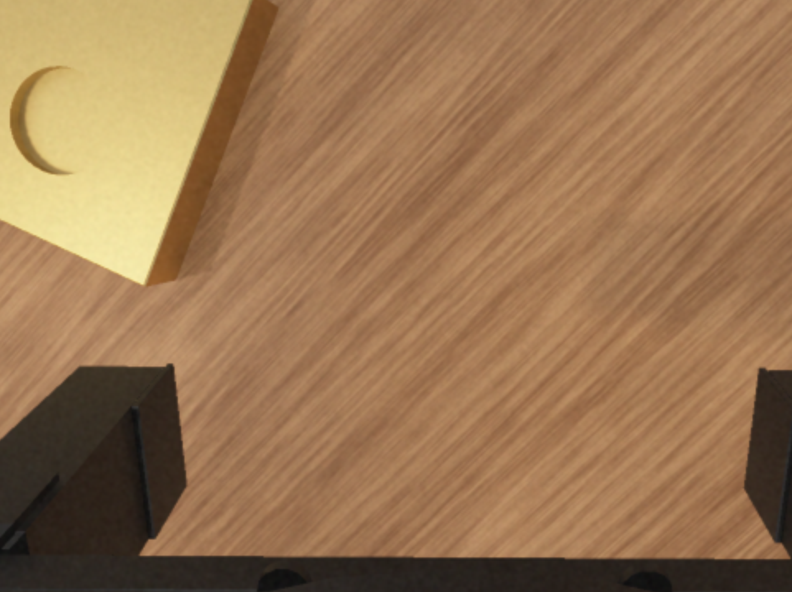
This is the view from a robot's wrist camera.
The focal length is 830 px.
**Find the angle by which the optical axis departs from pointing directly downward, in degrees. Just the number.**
14

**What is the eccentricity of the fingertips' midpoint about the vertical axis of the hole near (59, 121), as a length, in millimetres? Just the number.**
125

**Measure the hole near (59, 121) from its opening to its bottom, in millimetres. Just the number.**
4

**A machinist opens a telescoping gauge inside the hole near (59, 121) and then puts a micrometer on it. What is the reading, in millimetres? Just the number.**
27

